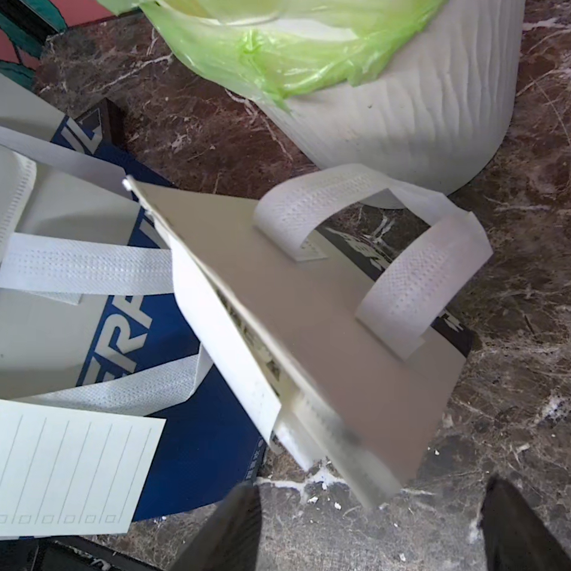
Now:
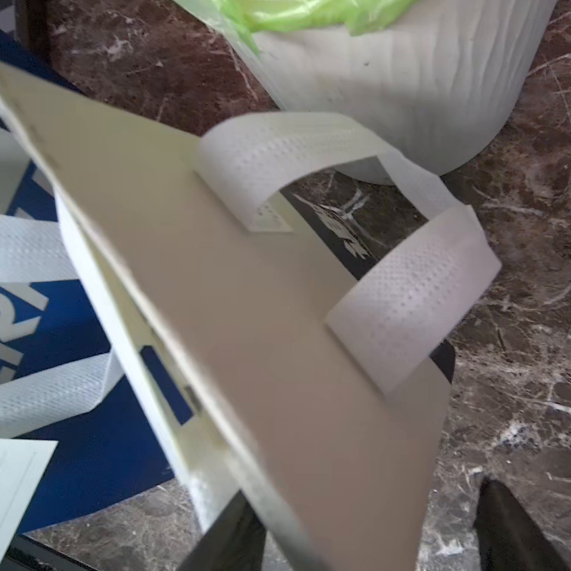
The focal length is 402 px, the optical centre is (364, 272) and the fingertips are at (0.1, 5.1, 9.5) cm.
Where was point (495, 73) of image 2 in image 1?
[477, 96]
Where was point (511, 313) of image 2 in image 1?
[535, 299]
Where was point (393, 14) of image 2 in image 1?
[380, 65]
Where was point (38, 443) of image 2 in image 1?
[153, 421]
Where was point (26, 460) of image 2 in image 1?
[145, 435]
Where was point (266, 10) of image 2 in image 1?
[292, 81]
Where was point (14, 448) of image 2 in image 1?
[137, 424]
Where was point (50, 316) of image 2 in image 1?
[153, 333]
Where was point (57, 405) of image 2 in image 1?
[163, 395]
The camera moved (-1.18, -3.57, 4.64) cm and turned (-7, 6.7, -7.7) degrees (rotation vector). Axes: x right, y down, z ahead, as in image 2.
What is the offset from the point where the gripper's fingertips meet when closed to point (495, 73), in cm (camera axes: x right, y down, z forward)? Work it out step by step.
Match in image 1: (477, 96)
Lens distortion: small, but non-square pixels can throw off triangulation
Estimated depth ≈ 24.0 cm
Right of the camera ≈ 7.8 cm
Down from the camera ≈ -11.1 cm
Offset = (right, down, depth) − fingertips = (7.8, -11.1, 24.0) − (0.1, 5.1, 9.5) = (7.7, -16.2, 14.5) cm
Would closing now pinch that exact spot? no
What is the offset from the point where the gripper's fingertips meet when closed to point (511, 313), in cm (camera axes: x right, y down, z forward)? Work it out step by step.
Match in image 1: (535, 299)
Lens distortion: small
Corrected for the turn = (535, 299) rotated by (7, -6.7, 7.7) degrees = (480, 268)
Parallax in y = 268 − 313 = -45 px
Pixels from centre = 268 − 272 = -4 px
Depth = (focal length × move down − pixels from centre × move ahead) ÷ parallax = (402 × (-3.57) − (-4) × 4.64) ÷ (-45) = (-1435.14 − (-18.56)) ÷ (-45) = -1416.58 ÷ (-45) = 31.5 cm
Right of the camera ≈ 11.5 cm
Down from the camera ≈ 3.0 cm
Offset = (right, down, depth) − fingertips = (11.5, 3.0, 31.5) − (0.1, 5.1, 9.5) = (11.4, -2.1, 22.0) cm
Would closing now pinch that exact spot? no
